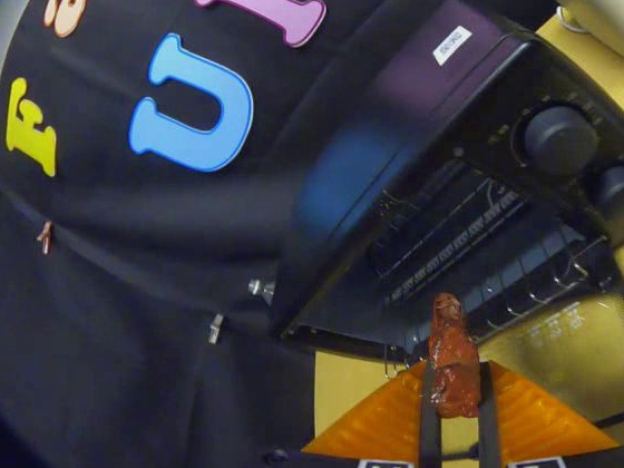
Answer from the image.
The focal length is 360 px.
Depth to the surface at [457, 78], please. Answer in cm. The depth of the surface at [457, 78] is 15.9 centimeters.
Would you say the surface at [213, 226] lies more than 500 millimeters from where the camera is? yes
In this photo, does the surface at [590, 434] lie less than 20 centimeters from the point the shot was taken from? yes
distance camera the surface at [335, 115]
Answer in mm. Seen from the camera, the surface at [335, 115] lies at a depth of 708 millimeters.
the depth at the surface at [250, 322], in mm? Along the camera's viewing axis, the surface at [250, 322] is 1028 millimeters out.
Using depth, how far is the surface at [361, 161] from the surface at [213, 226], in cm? Measured point to point, the surface at [361, 161] and the surface at [213, 226] are 77.9 centimeters apart.
